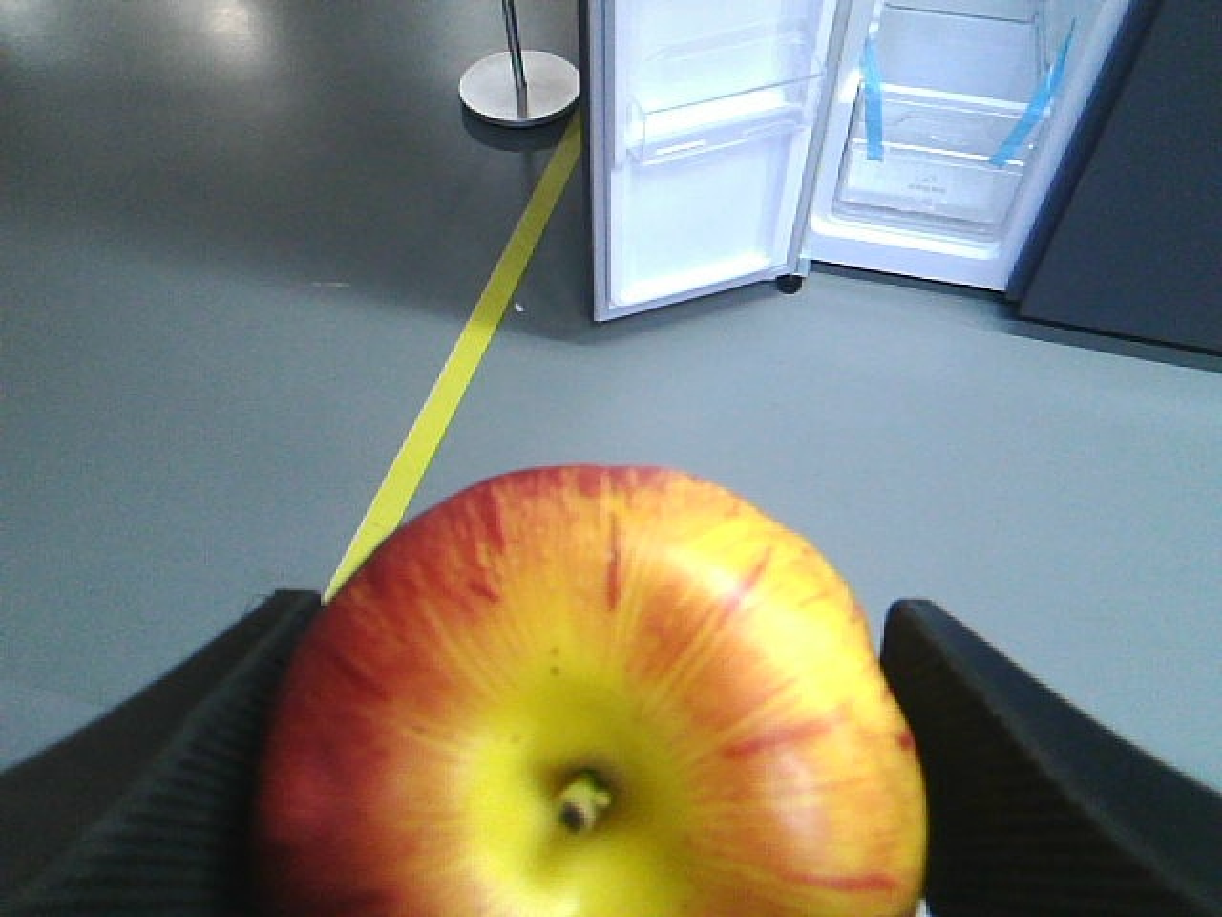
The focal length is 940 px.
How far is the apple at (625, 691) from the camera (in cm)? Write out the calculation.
Actual span ≈ 6.2 cm
Edge pixels: (283, 691), (888, 691)
Span in pixels = 888 - 283 = 605 px
Depth = focal length · actual span / span in pixels = 940 · 6.2 / 605 = 9.6 cm
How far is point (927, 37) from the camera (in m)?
1.687
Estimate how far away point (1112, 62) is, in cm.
130.9
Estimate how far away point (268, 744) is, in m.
0.094
